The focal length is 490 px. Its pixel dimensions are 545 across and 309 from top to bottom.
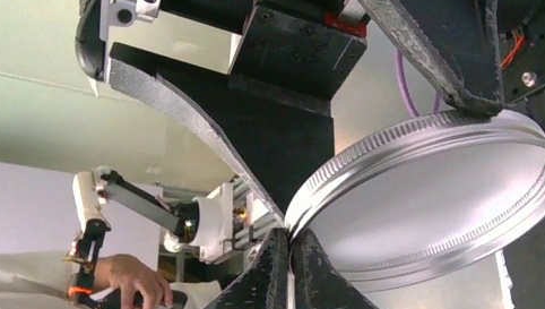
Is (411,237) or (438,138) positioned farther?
(411,237)

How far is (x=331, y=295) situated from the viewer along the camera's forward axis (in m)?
0.087

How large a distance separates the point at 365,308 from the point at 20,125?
212.9 centimetres

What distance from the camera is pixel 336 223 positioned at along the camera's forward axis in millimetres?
151

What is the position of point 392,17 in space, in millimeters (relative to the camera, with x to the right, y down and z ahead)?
(29, -33, 116)

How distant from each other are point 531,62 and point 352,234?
1.326ft

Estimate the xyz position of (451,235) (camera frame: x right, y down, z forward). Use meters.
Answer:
(0.065, 0.030, 0.173)

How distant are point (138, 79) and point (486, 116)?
0.141 metres

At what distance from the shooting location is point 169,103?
0.690 feet

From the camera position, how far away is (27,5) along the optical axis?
5.054 feet

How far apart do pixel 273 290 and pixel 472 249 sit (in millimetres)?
110

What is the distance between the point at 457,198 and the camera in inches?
6.17

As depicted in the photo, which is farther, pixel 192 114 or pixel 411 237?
pixel 192 114

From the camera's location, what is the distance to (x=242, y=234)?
100.0 centimetres

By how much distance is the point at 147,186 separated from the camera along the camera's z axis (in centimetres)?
225.7

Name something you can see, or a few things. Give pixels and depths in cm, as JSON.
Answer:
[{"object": "round silver metal screw lid", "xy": [443, 206], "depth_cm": 16.0}]

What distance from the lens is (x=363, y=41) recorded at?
0.200 meters

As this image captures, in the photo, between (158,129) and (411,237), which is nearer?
(411,237)
